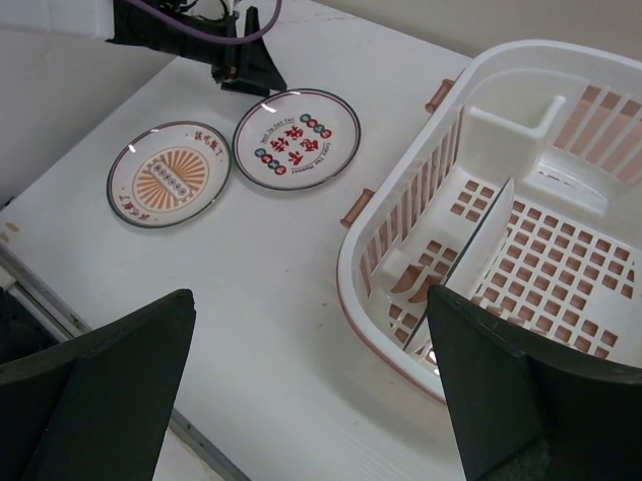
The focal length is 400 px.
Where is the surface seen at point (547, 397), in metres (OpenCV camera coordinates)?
(0.039, 0.027, 0.068)

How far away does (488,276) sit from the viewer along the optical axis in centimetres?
48.8

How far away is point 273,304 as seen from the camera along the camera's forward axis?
20.36 inches

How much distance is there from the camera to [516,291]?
18.72 inches

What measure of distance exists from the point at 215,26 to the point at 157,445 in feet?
1.785

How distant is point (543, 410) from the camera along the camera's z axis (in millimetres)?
69

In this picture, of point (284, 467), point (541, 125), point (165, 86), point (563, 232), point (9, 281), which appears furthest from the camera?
point (165, 86)

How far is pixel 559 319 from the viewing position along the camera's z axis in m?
0.457

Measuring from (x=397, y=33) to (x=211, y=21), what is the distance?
13.75 inches

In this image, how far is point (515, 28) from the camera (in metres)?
0.603

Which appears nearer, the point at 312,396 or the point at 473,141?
the point at 312,396

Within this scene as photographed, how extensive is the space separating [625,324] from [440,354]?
0.440 m

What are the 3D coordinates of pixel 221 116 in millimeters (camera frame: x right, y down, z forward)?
(-167, -209, 677)

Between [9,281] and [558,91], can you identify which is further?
[9,281]

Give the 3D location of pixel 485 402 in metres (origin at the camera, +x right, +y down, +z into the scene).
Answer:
(0.039, 0.039, 0.095)

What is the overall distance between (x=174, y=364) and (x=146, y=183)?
0.562 metres

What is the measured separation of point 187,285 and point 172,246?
6.9 centimetres

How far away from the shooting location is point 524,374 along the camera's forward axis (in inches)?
2.97

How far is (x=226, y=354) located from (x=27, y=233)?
1.280 feet

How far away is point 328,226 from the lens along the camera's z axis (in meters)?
0.558

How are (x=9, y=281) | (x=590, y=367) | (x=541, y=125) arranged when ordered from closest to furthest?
(x=590, y=367), (x=541, y=125), (x=9, y=281)

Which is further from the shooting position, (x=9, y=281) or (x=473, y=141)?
(x=9, y=281)

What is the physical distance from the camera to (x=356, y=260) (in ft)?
1.200
